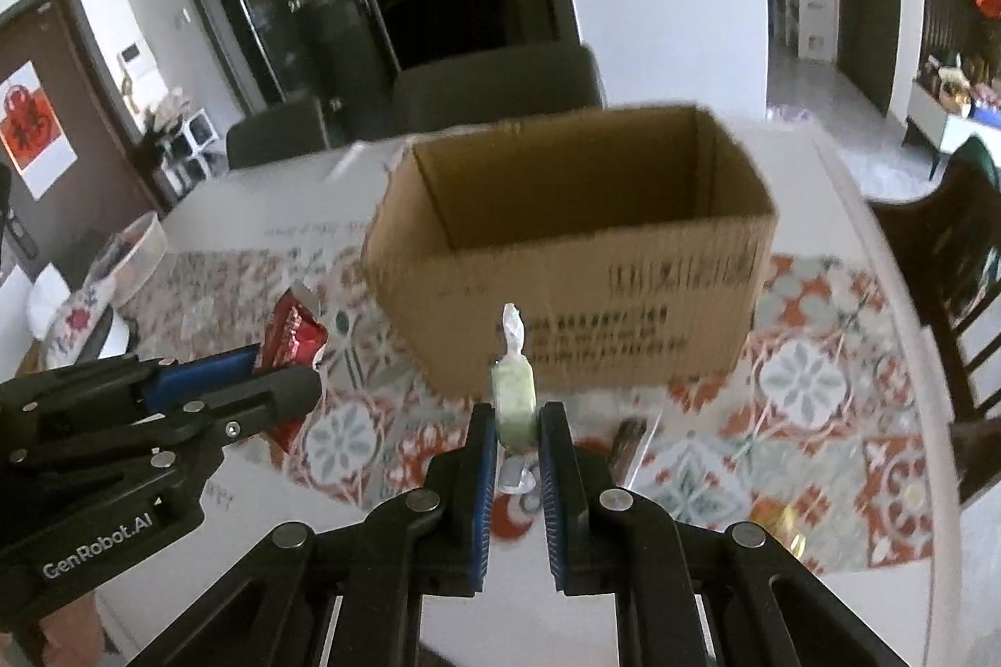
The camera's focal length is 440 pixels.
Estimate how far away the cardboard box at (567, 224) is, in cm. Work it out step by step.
Physical size ≈ 19.9 cm
Opposite edges: (560, 116), (580, 388)
Apparent size = √((580 − 560)² + (388 − 116)²) = 273 px
Distance from the camera = focal length × physical size / apparent size = 440 × 19.9 / 273 = 32.1 cm
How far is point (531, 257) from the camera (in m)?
0.215
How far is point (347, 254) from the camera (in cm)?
51.4
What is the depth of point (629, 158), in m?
0.324
